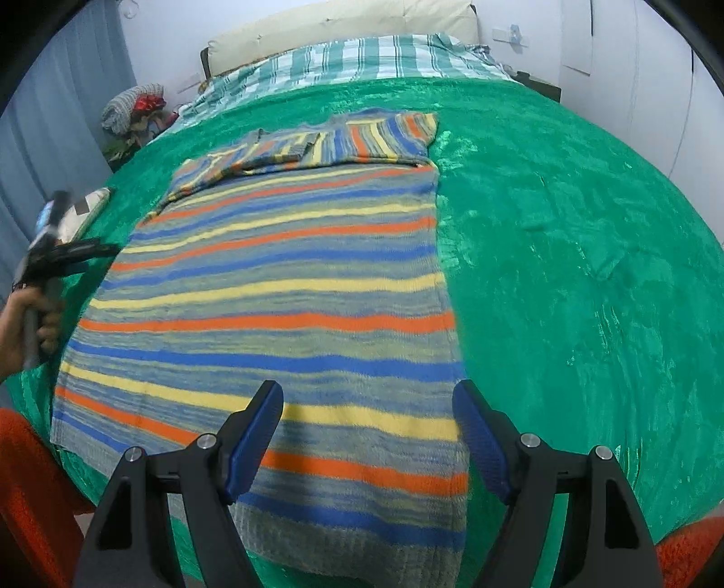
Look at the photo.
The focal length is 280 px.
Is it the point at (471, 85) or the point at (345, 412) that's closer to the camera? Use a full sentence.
Of the point at (471, 85) and the point at (345, 412), nearest the camera position is the point at (345, 412).
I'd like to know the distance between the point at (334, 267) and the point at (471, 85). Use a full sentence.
The segment joining the point at (334, 267) and the point at (471, 85) has a length of 76.5 cm.
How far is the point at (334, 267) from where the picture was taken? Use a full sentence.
Along the camera's viewing axis, the point at (334, 267) is 17.8 cm out.
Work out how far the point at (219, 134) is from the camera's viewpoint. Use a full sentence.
From the look of it, the point at (219, 134) is 49.7 cm from the camera.
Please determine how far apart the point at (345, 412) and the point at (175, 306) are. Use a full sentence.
distance from the point at (345, 412) to the point at (175, 306) is roughly 16.0 cm
